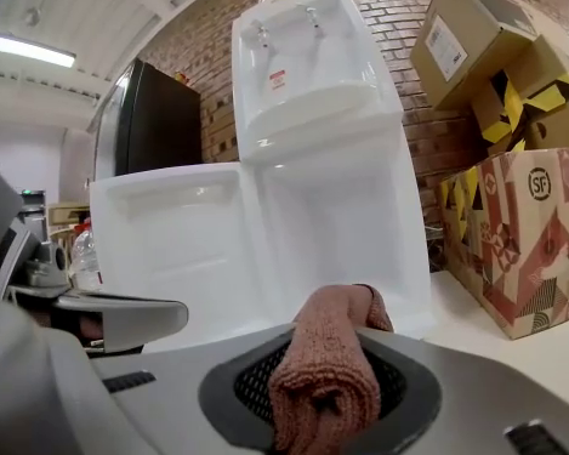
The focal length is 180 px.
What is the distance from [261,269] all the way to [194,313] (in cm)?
16.4

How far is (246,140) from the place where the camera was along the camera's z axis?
32.6cm

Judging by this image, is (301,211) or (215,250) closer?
(215,250)

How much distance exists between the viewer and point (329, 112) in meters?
0.248

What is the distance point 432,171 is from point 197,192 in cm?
68.1

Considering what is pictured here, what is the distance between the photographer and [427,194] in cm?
48.8

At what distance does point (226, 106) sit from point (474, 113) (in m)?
0.991

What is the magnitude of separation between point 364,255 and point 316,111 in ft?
1.196

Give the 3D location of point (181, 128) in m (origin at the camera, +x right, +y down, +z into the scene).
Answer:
(-0.500, -0.456, 0.776)

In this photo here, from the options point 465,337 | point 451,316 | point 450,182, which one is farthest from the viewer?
point 450,182

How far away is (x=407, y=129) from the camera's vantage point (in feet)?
1.611

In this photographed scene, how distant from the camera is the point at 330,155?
30.8 centimetres

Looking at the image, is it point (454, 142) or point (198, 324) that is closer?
point (198, 324)

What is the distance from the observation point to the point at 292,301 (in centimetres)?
37.1

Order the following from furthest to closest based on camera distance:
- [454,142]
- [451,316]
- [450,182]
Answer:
[454,142]
[450,182]
[451,316]

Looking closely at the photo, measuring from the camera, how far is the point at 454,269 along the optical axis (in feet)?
1.283

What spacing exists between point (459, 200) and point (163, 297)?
67.1cm

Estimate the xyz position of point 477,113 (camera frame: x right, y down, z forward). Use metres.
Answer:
(0.501, -0.319, 0.274)

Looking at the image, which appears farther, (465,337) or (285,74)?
(285,74)

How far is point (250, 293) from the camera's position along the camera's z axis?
37.3 cm

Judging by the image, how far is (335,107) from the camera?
242 mm

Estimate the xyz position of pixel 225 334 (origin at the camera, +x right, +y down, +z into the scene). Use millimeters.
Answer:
(-132, 223, 360)

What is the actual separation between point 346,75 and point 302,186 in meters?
0.264
